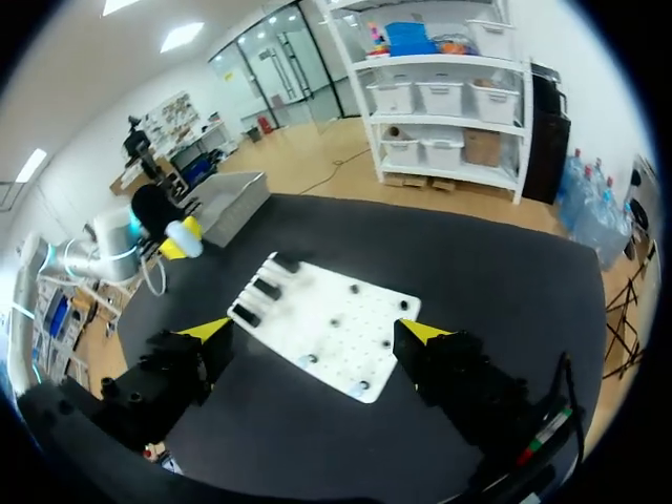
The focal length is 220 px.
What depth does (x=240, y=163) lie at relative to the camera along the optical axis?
3.304 metres

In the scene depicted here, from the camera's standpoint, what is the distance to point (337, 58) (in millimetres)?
2457

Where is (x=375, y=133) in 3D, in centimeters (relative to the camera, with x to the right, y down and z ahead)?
(39.6, -84.0, 149.5)

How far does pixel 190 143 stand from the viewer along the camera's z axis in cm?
332.2

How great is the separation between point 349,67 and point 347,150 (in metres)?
1.275

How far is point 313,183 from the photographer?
6.892ft

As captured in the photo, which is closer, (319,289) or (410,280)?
(410,280)

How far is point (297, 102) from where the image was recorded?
3472 millimetres

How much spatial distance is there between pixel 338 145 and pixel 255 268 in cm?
244.9

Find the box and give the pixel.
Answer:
(232,197)

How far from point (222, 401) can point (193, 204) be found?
0.334 metres

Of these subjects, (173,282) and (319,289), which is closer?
(319,289)

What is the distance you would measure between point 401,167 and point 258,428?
1.729 meters

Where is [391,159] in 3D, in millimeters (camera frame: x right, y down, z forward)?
(530, -669, 1578)

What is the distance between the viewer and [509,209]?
1133 mm

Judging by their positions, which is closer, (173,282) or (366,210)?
(366,210)

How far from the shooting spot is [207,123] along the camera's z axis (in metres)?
3.736

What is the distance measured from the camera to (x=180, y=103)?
3.083 meters

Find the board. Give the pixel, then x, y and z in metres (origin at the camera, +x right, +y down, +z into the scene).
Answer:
(347,316), at (0.035, 0.103, 0.308)
